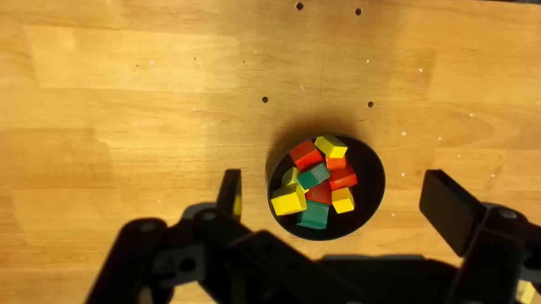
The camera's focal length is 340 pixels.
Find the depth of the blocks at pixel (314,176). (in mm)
490
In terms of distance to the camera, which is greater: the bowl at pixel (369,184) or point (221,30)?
bowl at pixel (369,184)
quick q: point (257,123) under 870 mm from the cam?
yes
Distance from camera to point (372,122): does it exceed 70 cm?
no
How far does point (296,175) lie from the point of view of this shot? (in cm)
51.2
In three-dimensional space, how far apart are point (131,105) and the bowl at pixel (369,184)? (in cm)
37.0
